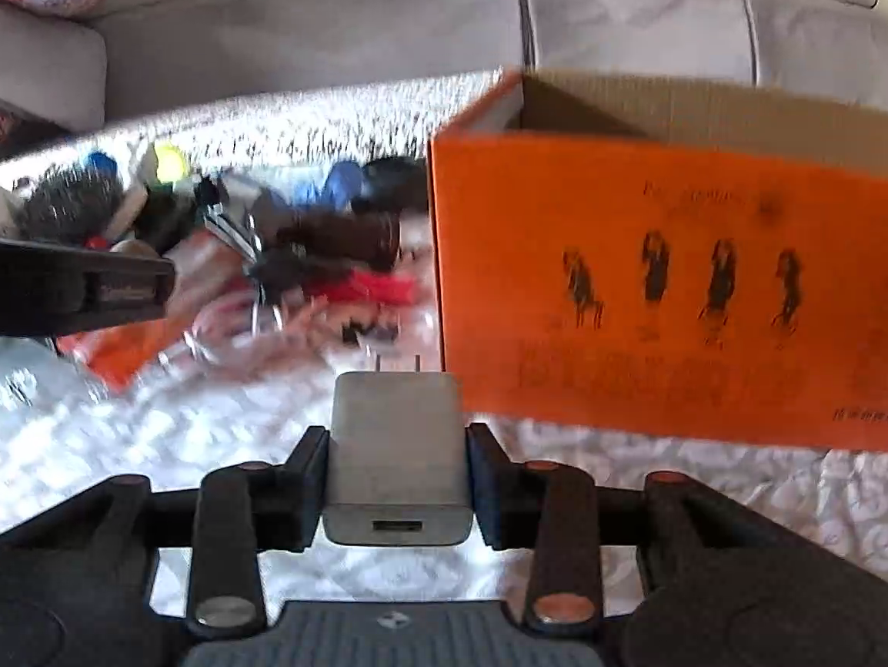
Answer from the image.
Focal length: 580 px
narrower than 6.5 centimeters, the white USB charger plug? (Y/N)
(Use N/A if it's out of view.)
Y

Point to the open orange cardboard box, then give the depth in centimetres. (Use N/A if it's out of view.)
<722, 306>, 15 centimeters

